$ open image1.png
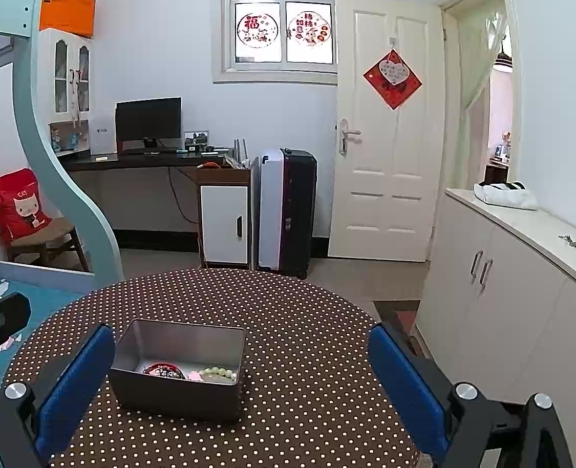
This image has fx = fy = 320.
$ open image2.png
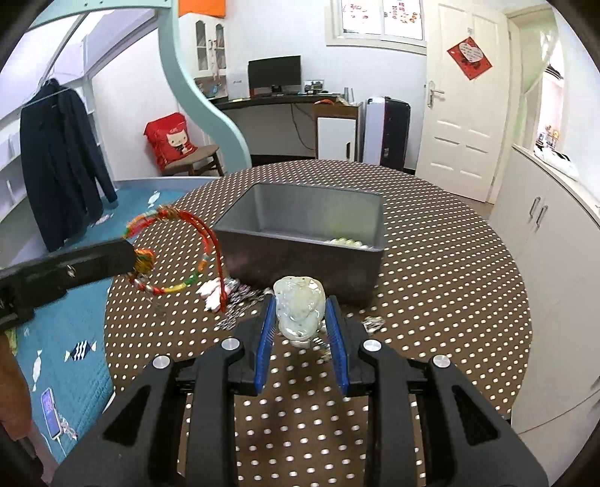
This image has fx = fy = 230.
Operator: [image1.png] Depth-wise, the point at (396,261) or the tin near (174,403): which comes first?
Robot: the tin near (174,403)
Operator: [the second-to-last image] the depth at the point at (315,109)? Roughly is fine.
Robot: approx. 215 cm
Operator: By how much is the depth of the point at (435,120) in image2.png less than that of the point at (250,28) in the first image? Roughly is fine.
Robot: 52 cm
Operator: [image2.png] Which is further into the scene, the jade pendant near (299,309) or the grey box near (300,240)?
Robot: the grey box
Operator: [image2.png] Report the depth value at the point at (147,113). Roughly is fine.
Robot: approx. 133 cm
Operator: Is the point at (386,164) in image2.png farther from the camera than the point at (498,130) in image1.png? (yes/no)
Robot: no
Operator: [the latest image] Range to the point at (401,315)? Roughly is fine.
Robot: approx. 19 cm
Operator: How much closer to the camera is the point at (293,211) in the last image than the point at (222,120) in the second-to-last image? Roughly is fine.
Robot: 188 cm
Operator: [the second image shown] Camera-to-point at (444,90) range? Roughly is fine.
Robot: approx. 134 cm
